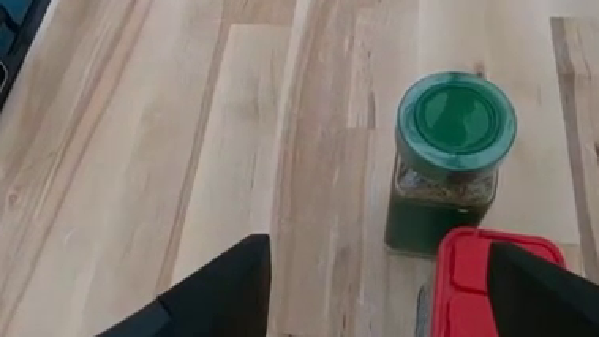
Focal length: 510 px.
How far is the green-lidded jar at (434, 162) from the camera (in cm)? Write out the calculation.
True size ≈ 3.8 cm
Edges: (396, 159), (496, 169)
Size in the image = √((496 - 396)² + (169 - 159)²) = 100 px
Depth = focal length × true size / size in the image = 510 × 3.8 / 100 = 19.4 cm
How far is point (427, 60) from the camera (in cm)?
34.3
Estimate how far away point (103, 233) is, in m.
0.294
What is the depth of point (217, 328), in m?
0.070
